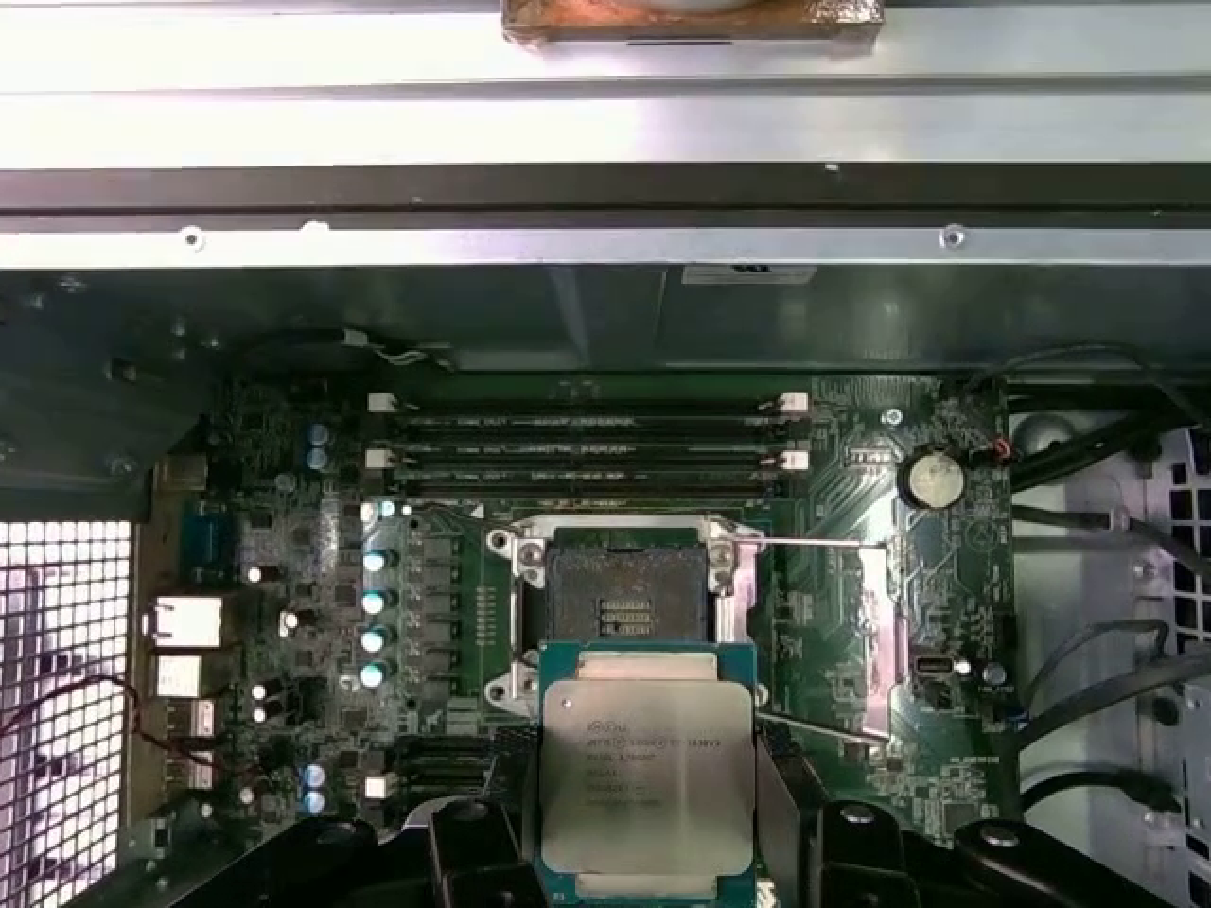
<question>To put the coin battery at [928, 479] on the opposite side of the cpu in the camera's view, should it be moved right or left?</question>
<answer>Left.</answer>
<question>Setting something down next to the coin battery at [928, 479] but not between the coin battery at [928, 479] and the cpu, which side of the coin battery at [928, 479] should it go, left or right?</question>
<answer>Right.</answer>
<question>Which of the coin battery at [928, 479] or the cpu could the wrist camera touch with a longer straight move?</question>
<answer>The coin battery.</answer>
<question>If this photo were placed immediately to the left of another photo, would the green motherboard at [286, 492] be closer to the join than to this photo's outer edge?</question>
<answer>No.</answer>
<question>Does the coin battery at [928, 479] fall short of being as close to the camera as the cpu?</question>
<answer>Yes.</answer>
